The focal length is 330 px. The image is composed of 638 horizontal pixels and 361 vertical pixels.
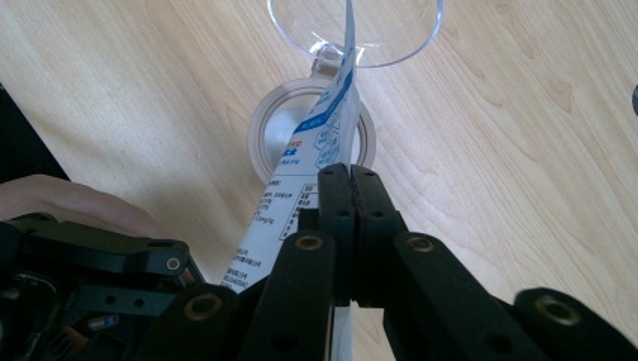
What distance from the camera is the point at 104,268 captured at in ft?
0.393

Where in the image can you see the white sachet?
[321, 154]

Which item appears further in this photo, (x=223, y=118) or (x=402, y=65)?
(x=402, y=65)

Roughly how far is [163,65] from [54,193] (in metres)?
0.160

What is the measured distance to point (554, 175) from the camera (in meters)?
0.324

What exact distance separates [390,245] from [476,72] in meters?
0.297

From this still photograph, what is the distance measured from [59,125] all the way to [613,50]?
1.732 ft

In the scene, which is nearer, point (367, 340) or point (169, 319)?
point (169, 319)

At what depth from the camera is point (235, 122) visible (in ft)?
0.932

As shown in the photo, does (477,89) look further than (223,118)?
Yes

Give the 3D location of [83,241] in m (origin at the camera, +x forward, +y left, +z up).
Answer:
(0.121, 0.088, -0.023)

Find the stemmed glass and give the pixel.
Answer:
(399, 30)

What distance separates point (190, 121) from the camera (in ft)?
0.915

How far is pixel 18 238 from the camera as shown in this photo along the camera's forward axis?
111mm

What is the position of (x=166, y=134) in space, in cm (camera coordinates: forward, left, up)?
(27.6, 12.9, 3.9)

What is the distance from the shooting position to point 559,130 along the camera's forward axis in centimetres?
32.6

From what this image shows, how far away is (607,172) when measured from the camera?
332 mm

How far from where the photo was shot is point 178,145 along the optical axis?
27.7 cm

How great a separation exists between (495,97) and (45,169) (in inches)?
16.31
